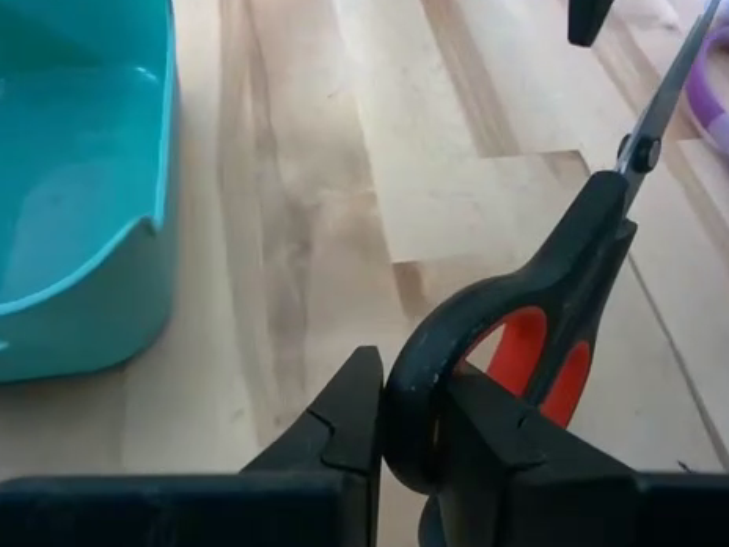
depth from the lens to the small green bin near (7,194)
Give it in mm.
182 millimetres.
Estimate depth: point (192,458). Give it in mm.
142 millimetres.
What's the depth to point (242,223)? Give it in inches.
7.2 inches.
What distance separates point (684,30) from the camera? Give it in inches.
10.1 inches.
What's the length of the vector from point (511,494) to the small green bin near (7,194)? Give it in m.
0.200 metres.
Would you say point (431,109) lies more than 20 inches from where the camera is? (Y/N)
N.
